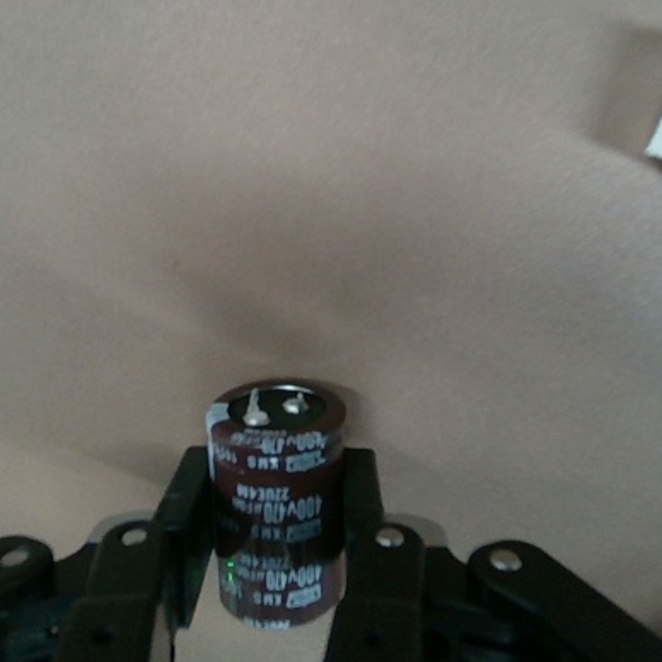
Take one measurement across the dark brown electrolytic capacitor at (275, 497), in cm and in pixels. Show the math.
Actual span ≈ 5.3 cm
Edges: (275, 379), (275, 628)
Span in pixels = 628 − 379 = 249 px
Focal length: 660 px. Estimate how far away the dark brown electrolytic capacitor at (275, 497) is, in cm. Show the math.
Depth = focal length × actual span ÷ span in pixels = 660 × 5.3 ÷ 249 = 14.0 cm
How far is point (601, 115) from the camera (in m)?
0.143
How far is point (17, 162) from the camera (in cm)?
14.7
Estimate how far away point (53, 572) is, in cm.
11.4
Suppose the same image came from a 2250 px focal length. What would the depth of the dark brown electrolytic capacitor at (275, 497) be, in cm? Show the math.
Depth = focal length × actual span ÷ span in pixels = 2250 × 5.3 ÷ 249 = 47.9 cm
